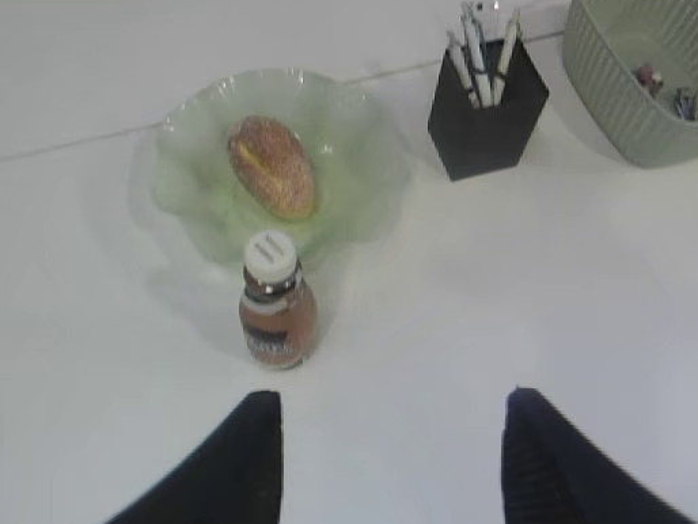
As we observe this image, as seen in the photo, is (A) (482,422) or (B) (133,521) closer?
(B) (133,521)

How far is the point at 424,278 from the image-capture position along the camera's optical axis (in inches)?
23.42

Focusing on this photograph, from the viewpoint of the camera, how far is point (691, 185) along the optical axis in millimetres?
652

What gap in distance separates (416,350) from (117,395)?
0.241 m

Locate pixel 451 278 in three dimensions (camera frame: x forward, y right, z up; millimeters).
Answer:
(596, 92, -15)

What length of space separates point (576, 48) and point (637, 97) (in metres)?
0.104

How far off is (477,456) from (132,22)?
560 millimetres

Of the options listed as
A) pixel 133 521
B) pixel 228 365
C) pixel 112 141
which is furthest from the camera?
pixel 112 141

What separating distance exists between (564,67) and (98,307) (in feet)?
1.737

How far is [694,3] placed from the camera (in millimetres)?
691

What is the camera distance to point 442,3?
0.757 meters

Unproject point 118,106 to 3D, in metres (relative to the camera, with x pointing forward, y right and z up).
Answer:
(0.670, -0.225, 0.152)

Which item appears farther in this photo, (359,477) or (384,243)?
(384,243)

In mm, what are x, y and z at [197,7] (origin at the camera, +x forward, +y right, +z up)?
(736, -163, 275)

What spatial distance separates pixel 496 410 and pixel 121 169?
0.403 metres

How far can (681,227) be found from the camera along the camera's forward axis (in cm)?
62.9

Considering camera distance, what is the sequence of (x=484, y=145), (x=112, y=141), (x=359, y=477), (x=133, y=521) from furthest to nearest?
(x=112, y=141) > (x=484, y=145) > (x=359, y=477) > (x=133, y=521)

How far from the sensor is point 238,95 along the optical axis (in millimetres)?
629

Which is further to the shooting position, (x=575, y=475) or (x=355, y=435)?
(x=355, y=435)

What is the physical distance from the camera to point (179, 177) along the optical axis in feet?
1.934

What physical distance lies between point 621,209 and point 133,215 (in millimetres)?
457

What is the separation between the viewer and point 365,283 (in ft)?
1.938

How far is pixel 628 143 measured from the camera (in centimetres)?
64.3
